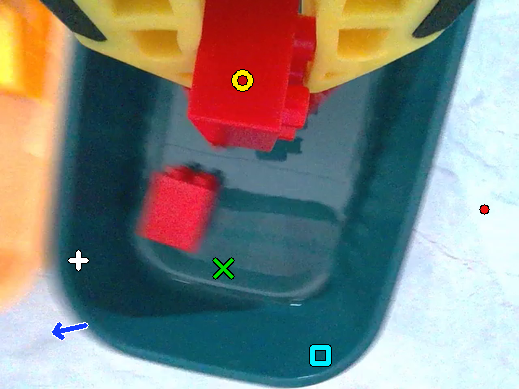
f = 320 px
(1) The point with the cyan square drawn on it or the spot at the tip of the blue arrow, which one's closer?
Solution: the point with the cyan square drawn on it
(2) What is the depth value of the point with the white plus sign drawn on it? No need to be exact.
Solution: about 161 millimeters
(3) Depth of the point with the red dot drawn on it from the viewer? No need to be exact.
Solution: about 204 millimeters
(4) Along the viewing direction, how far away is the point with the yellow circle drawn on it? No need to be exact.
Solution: about 63 millimeters
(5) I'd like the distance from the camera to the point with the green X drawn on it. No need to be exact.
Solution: about 214 millimeters
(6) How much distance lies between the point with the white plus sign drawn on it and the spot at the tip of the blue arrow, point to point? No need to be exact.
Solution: about 111 millimeters
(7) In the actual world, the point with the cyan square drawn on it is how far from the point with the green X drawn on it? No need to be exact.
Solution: about 82 millimeters
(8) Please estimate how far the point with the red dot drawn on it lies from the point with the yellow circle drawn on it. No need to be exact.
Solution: about 206 millimeters
